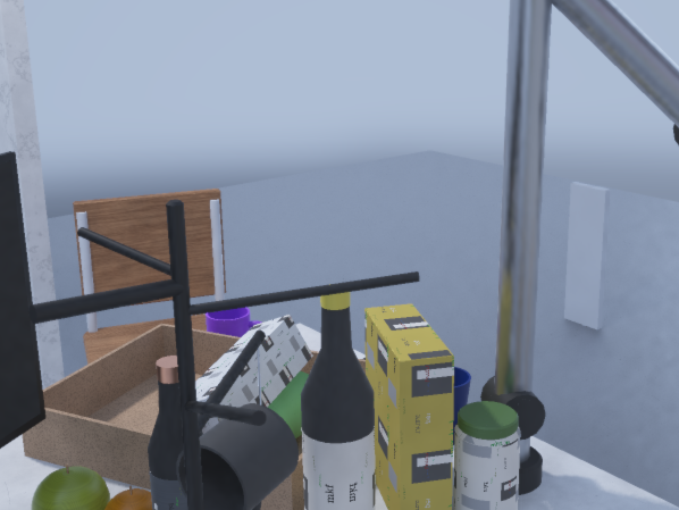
Q: Is the mug near x=252, y=465 nearer the camera than the jar near x=486, y=465, or is it the reverse?
A: The mug
Q: What depth would a depth sensor at the camera report for the bottle near x=338, y=446 in inches?
A: 37.1 inches
Q: Can you tell if the box near x=411, y=417 is more than 90 inches away from the camera?
A: No
Q: I want to know how far the surface at x=81, y=494 is from the camera. (in inches)
A: 40.3 inches
Q: Find the distance between the surface at x=15, y=448 and the camera. (in inches)
A: 49.5 inches
Q: Find the real distance, not the image one, between the jar near x=486, y=465 and the mug near x=252, y=465. (in inches)
A: 12.6 inches
Q: Is the surface at x=292, y=395 farther from the camera than the surface at x=538, y=86, or is it the other way around?
A: The surface at x=292, y=395
